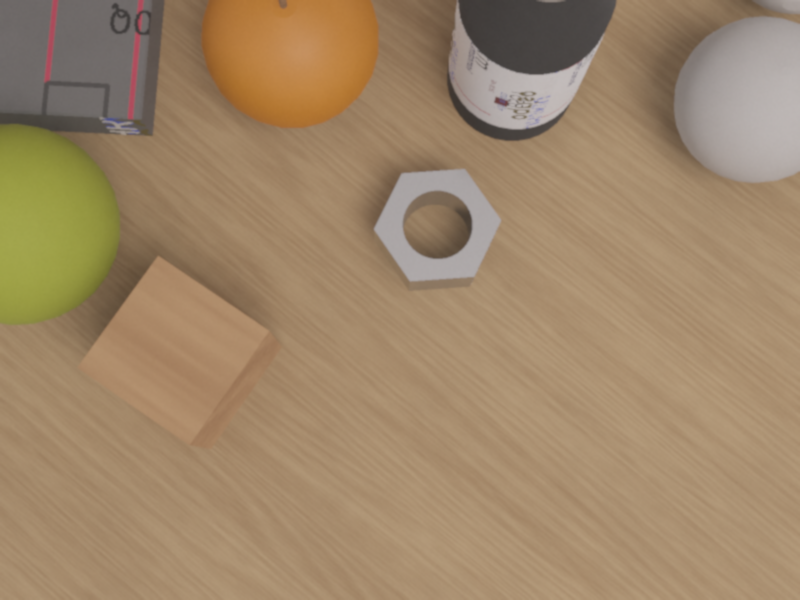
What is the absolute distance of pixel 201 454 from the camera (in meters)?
0.397

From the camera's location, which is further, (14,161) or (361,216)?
(361,216)

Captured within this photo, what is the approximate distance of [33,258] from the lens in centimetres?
34.7

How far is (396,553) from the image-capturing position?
0.392m

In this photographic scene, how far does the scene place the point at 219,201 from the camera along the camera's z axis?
0.411 m

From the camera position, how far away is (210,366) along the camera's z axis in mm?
358

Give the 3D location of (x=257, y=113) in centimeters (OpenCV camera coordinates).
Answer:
(-4.9, -6.4, 38.3)

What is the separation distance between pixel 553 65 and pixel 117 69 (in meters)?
0.157

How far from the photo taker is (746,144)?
0.370m

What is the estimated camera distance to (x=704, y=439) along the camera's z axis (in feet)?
1.310

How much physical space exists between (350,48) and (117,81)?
87 millimetres

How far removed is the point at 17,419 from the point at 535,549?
0.189m

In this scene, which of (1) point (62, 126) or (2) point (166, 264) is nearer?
(2) point (166, 264)

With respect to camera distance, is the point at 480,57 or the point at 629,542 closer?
the point at 480,57

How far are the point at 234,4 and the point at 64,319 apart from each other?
0.422 ft

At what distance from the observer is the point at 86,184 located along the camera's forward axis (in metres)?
0.360

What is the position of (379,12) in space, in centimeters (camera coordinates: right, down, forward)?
(-0.8, -10.9, 42.3)
